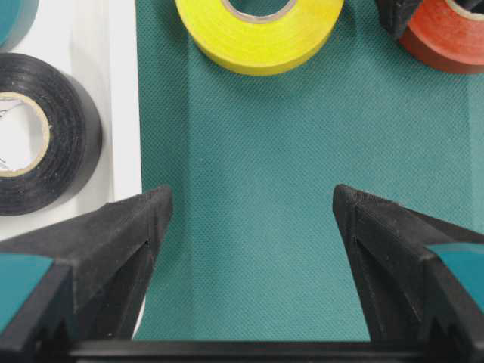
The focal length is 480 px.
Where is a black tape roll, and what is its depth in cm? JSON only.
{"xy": [66, 166], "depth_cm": 20.1}
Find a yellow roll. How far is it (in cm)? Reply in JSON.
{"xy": [254, 45], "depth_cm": 20.5}
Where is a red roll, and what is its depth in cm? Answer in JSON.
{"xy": [444, 34], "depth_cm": 20.1}
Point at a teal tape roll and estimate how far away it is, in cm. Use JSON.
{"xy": [17, 13], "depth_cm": 19.9}
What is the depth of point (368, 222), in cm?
12.7
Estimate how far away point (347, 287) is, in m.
0.220
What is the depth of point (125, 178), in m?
0.182
